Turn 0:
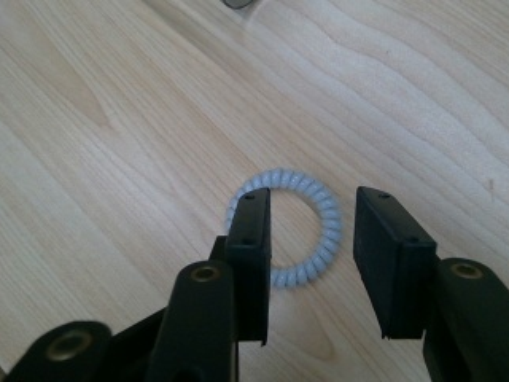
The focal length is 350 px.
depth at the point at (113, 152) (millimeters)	179
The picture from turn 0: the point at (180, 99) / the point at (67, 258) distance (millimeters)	96
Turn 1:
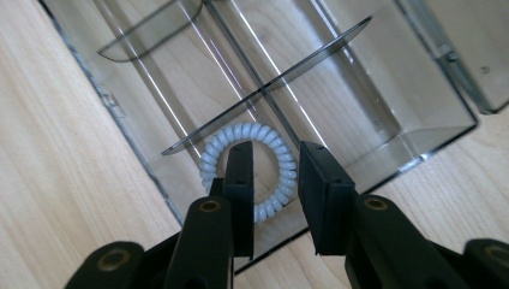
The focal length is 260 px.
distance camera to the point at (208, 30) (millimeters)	148
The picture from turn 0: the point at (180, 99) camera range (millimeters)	175
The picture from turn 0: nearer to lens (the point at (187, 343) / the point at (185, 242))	point at (187, 343)
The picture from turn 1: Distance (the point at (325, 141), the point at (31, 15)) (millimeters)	187
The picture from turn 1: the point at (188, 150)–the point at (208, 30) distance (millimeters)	69
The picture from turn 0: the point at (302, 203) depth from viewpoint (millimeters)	158
